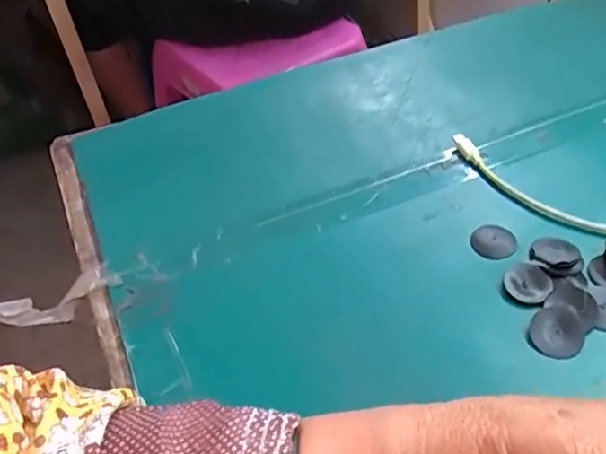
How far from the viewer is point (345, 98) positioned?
0.481m

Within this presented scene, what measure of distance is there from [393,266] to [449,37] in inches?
10.29

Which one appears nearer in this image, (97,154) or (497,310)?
(497,310)

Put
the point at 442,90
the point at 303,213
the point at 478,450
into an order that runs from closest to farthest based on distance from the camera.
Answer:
1. the point at 478,450
2. the point at 303,213
3. the point at 442,90

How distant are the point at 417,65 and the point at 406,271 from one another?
0.228 m

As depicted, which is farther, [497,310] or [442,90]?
[442,90]

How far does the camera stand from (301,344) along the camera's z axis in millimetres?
358

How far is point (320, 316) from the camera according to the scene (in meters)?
0.363

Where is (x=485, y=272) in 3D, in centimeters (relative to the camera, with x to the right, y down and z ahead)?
(10.9, 2.7, 36.2)

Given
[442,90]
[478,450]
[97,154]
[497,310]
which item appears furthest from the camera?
[442,90]

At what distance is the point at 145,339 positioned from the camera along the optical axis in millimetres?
339

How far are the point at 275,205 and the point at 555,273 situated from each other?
17.8 cm

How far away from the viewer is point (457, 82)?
0.498 metres

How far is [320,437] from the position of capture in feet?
0.788

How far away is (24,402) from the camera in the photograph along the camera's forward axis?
0.249 m

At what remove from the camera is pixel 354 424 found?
0.244 m

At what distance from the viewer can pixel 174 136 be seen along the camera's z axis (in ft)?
1.401

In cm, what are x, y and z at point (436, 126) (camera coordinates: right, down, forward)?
(10.1, -7.7, 46.2)

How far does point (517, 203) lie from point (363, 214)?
0.340 feet

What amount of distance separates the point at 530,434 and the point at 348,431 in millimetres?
68

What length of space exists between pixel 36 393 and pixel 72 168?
22.4cm

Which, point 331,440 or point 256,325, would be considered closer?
point 331,440

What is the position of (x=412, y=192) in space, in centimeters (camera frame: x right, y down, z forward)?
(7.4, -2.3, 41.4)
